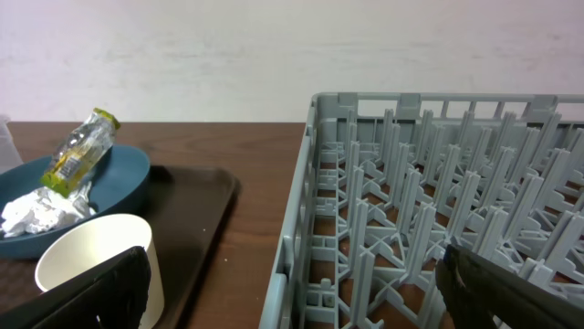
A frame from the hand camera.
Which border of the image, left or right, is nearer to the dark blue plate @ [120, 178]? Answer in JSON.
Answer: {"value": "left"}
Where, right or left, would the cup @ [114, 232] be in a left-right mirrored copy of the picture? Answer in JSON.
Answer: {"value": "right"}
